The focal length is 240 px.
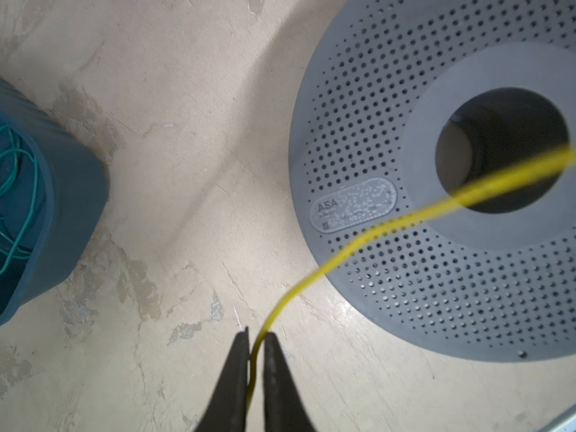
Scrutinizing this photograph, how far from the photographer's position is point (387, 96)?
4.88 inches

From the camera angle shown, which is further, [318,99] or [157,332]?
[157,332]

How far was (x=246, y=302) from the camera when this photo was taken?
0.215 metres

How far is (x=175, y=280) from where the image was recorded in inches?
8.48

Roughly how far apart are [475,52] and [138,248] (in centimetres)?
26.3

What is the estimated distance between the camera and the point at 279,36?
182mm

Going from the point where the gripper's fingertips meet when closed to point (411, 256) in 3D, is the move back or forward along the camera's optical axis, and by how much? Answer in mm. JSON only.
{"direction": "forward", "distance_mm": 42}

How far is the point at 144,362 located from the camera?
0.754 feet

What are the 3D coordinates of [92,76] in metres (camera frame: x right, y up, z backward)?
(-0.174, 0.116, -0.191)

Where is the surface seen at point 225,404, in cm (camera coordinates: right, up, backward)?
(-1.6, -4.5, -6.2)

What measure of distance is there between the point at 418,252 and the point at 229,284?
0.148 metres

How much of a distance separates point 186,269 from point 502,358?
0.215 metres

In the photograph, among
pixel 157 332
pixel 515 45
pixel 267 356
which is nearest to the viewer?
pixel 267 356

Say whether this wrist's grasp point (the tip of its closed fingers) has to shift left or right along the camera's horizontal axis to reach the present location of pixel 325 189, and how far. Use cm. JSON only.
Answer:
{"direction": "right", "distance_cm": 3.2}

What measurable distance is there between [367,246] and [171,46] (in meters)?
0.206

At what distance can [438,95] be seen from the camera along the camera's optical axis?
12.4cm

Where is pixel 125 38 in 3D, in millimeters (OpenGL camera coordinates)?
(-139, 142, -185)

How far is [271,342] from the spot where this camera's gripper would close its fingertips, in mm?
15

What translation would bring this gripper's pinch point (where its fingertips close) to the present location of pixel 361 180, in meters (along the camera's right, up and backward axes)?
(0.050, 0.065, -0.036)

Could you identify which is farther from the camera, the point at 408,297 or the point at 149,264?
the point at 149,264

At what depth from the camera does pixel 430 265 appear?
0.444 ft

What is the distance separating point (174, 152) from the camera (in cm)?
19.8

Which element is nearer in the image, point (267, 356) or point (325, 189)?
point (267, 356)

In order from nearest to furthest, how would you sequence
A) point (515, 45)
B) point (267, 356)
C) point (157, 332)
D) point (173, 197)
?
point (267, 356) → point (515, 45) → point (173, 197) → point (157, 332)

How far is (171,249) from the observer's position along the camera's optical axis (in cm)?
21.1

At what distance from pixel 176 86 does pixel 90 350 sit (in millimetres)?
262

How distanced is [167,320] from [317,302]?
14.2 centimetres
